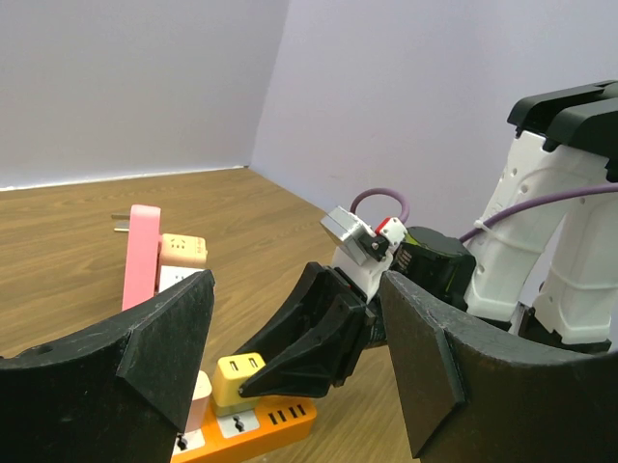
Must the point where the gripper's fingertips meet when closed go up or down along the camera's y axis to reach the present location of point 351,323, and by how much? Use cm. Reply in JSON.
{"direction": "down", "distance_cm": 5.3}

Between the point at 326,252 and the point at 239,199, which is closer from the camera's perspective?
the point at 326,252

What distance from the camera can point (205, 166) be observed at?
924 millimetres

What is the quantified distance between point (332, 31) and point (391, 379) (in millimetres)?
739

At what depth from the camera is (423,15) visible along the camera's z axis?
73.3cm

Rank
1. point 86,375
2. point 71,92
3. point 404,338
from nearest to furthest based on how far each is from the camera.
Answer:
point 86,375 → point 404,338 → point 71,92

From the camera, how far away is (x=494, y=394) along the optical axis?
0.06 meters

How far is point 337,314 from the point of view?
305 millimetres

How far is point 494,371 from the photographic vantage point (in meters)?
0.06

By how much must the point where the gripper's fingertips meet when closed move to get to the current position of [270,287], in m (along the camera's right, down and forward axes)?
(-0.055, 0.060, 0.419)

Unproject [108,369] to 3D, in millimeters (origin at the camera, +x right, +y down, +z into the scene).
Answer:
(-40, 26, 74)

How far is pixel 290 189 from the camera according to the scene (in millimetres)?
996

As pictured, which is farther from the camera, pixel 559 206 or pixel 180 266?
pixel 180 266

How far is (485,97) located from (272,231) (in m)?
0.48

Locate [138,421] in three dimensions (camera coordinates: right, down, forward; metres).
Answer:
(-0.040, 0.043, 0.087)

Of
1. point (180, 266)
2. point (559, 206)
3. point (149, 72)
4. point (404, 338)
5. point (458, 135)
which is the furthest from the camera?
point (458, 135)

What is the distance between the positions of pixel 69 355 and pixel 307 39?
3.089ft

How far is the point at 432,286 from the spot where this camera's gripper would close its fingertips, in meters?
0.23

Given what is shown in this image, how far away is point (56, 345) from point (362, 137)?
0.84 metres

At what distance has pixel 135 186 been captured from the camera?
0.72 metres

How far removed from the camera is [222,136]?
91.9cm

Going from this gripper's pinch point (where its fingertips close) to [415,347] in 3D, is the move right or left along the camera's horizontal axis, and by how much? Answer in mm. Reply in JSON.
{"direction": "right", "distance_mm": 35}

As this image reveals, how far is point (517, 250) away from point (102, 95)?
0.67 m

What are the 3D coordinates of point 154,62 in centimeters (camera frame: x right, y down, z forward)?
(-28.7, -32.1, 68.7)

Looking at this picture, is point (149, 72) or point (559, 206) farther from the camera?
point (149, 72)

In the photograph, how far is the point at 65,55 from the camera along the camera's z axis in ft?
1.87
